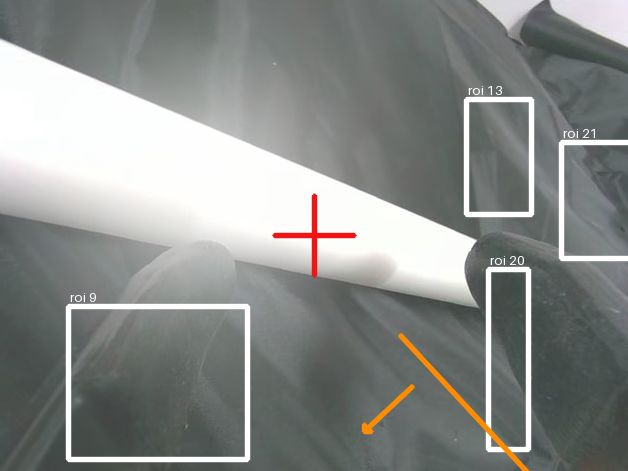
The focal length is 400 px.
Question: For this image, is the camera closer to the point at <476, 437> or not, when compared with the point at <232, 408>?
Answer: Nope

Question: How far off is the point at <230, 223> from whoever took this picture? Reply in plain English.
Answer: It's 11.4 cm away.

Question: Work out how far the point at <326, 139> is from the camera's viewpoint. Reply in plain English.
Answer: Around 20.7 cm.

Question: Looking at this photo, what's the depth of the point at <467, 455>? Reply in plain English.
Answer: Its depth is about 16.3 cm.

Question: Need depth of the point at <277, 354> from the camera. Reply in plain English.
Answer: I'd estimate 13.0 cm.

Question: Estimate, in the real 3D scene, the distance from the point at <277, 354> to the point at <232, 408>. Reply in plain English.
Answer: Looks like 2.2 cm.

